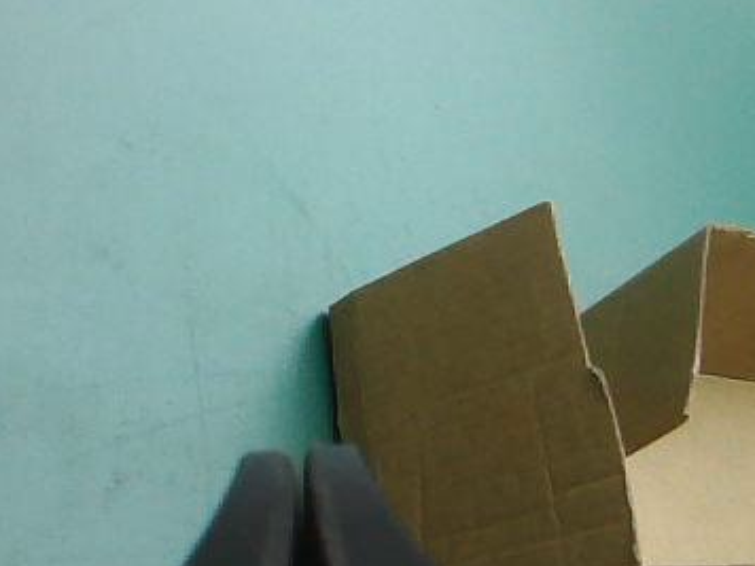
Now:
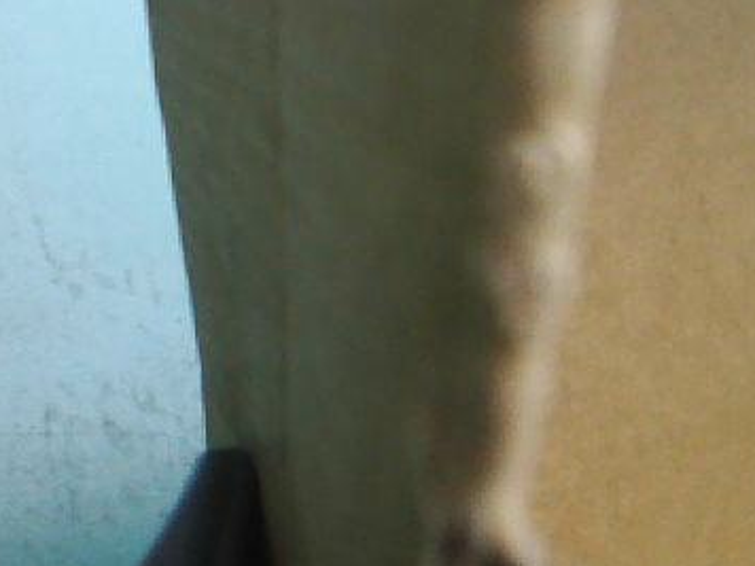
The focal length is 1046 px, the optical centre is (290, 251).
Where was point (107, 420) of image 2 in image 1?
hidden
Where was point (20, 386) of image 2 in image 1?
hidden
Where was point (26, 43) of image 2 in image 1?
[477, 111]
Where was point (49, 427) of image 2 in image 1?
hidden
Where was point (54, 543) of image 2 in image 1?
hidden
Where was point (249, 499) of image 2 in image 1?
on the gripper
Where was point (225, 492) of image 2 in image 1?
on the gripper
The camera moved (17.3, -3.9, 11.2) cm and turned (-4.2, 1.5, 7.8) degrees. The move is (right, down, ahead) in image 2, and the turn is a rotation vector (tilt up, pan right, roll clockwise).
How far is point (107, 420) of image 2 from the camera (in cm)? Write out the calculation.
Same point in image 1: hidden, so can't triangulate
Depth ~ 35.0 cm
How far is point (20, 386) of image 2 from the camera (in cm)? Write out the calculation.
Same point in image 1: hidden, so can't triangulate
Depth ~ 34.3 cm
